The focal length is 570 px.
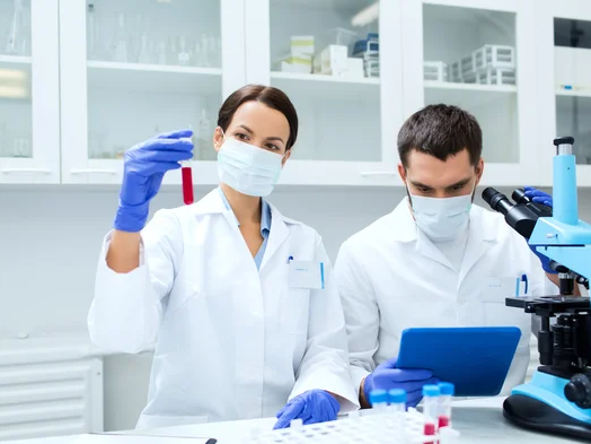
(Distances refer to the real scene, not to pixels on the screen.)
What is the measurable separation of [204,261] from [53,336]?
3.58 feet

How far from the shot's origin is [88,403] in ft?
6.47

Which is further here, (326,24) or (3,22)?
(326,24)

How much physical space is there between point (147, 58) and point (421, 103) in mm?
1057

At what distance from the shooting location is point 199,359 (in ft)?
4.17

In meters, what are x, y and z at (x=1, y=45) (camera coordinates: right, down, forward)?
(-0.97, -0.58, 1.90)

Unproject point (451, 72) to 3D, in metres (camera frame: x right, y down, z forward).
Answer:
(0.65, -0.62, 2.37)

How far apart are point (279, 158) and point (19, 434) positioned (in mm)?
1306

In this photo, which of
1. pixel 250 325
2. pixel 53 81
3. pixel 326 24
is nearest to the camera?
pixel 250 325

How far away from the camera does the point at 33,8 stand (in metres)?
1.85

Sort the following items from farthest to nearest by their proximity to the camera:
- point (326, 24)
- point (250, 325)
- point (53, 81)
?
point (326, 24), point (53, 81), point (250, 325)

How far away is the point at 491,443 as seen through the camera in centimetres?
88

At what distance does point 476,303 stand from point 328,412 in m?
0.59

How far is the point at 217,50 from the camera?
2.09m

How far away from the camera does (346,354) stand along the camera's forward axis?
1341mm

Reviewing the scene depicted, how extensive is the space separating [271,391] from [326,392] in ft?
0.64

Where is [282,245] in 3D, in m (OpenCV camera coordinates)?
(-0.03, 0.06, 1.39)

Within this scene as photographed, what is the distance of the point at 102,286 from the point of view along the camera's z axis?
1.04 metres

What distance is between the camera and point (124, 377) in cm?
215

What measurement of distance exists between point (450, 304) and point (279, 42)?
1207 mm

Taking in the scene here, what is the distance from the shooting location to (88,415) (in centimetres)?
197

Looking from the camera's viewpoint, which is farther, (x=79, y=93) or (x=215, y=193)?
(x=79, y=93)
